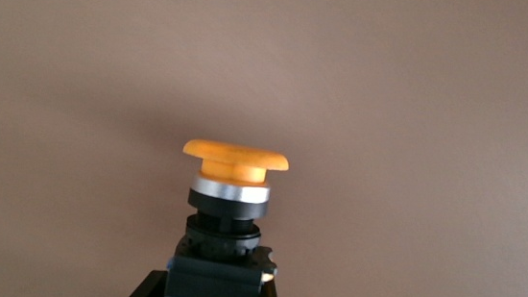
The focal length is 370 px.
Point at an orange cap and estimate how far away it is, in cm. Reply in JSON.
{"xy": [229, 163], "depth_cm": 13.5}
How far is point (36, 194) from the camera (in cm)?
35.7
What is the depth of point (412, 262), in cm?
38.3
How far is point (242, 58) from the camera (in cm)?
34.3
